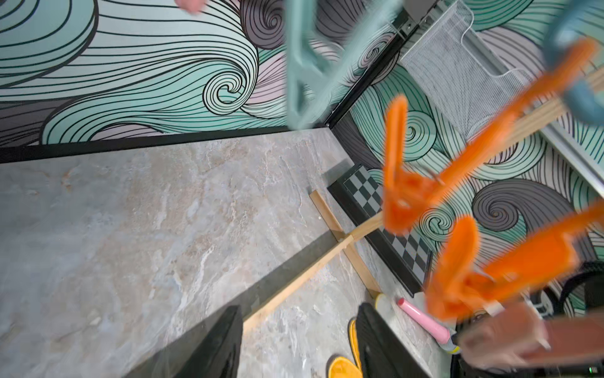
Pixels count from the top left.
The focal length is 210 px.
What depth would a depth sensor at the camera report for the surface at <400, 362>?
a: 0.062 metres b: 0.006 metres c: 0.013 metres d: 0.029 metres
a: 0.062 metres
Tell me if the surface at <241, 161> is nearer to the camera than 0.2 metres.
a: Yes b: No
b: No
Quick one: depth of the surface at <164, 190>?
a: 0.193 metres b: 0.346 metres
b: 0.346 metres
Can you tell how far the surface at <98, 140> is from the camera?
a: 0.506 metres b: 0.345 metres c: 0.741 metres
b: 0.345 metres
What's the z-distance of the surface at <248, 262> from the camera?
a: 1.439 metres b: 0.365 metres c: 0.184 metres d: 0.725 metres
b: 0.365 metres
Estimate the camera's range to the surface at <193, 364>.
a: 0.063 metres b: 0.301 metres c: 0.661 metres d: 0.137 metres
a: 0.063 metres
